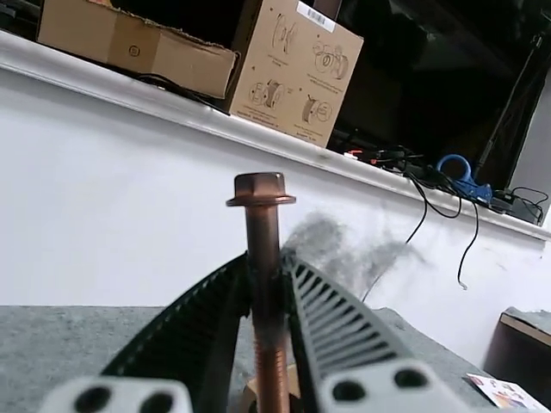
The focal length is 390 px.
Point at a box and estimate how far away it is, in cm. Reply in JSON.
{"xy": [89, 29], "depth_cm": 35.0}
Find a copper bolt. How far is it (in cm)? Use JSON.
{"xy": [259, 191], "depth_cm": 12.2}
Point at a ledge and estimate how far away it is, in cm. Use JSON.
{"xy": [35, 60], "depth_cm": 32.5}
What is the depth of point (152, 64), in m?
0.387
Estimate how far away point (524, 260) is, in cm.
105.8
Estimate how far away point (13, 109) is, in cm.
35.8
